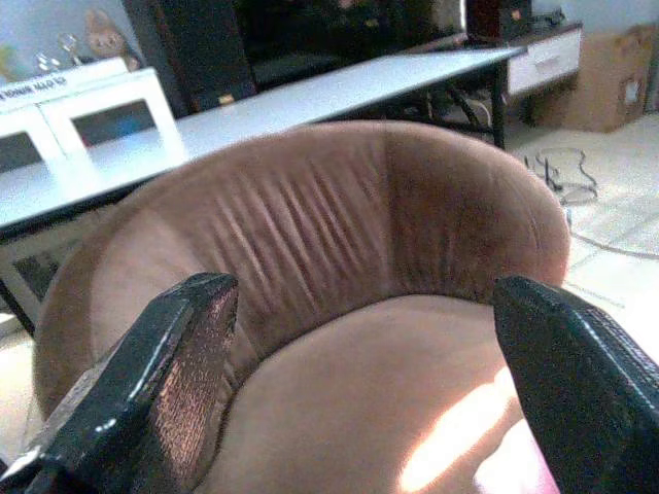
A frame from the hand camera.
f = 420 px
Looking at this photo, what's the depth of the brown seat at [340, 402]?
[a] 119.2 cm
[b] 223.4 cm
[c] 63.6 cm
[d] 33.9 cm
c
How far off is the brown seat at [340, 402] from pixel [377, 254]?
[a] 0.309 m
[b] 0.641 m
a
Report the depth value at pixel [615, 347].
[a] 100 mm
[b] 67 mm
b
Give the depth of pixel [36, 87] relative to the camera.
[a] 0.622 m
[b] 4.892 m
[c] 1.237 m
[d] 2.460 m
c
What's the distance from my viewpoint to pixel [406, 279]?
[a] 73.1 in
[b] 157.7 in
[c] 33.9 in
c
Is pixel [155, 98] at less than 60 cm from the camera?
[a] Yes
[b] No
b
